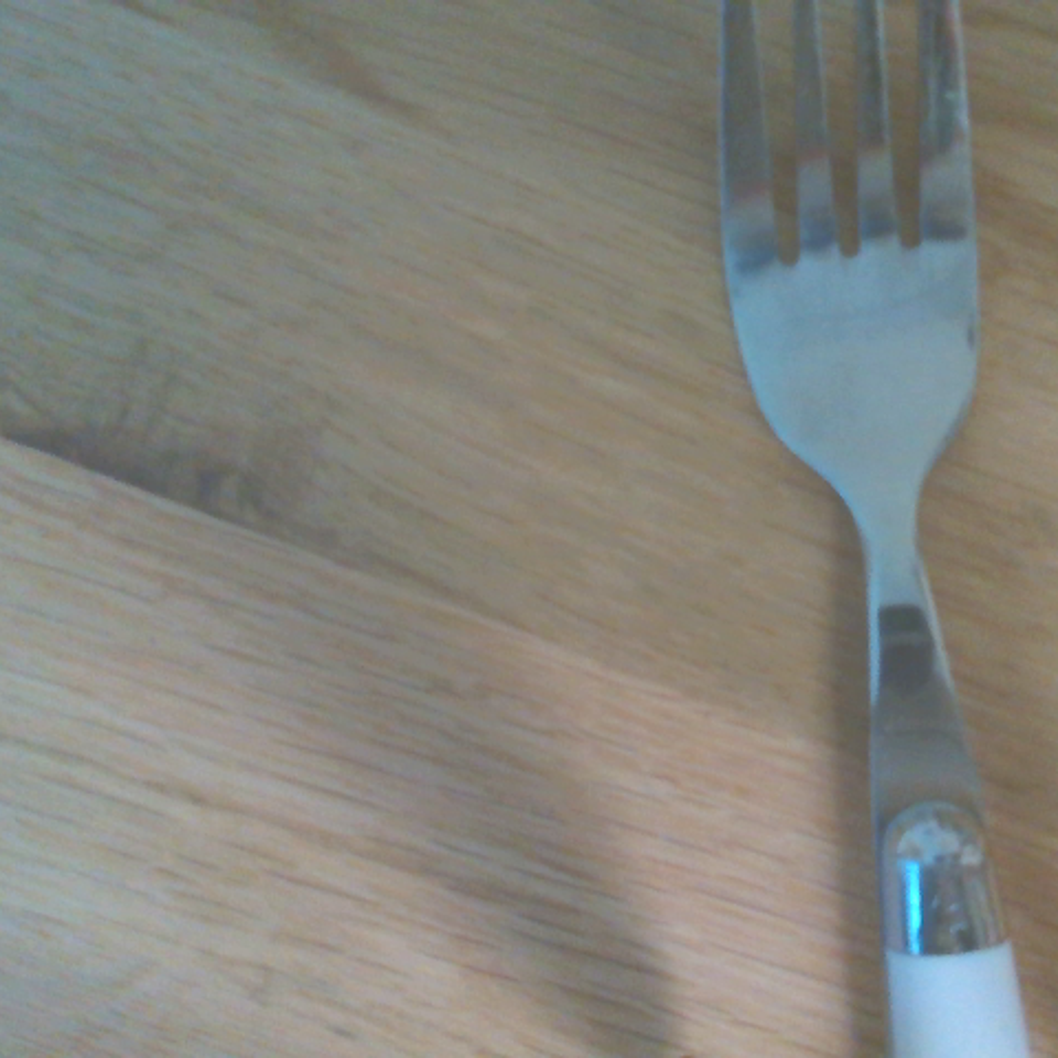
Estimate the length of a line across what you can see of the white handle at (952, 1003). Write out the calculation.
Real size ≈ 1.3 cm
Endpoints: (891, 1008), (1019, 999)
Size in pixels = √((1019 − 891)² + (1008 − 999)²) = 128 px
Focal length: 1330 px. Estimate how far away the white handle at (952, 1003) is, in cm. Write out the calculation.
Depth = focal length × real size ÷ size in pixels = 1330 × 1.3 ÷ 128 = 13.5 cm
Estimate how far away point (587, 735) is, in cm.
15.1
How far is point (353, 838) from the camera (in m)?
0.15
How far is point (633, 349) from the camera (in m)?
0.15
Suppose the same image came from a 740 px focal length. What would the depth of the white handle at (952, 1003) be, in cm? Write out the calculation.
Depth = focal length × real size ÷ size in pixels = 740 × 1.3 ÷ 128 = 7.5 cm
